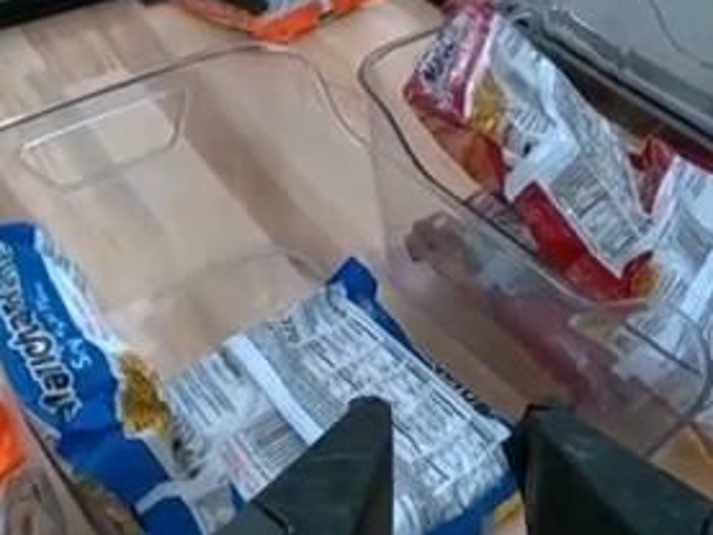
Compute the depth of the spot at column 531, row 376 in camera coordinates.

0.354 m

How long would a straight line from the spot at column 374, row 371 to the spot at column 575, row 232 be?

0.091 m

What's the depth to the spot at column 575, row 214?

0.283 m

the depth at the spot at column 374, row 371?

0.313 m

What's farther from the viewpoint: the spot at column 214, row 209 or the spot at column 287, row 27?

the spot at column 287, row 27

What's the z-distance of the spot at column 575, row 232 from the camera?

0.282 m

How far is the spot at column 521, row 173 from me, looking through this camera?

0.276 m

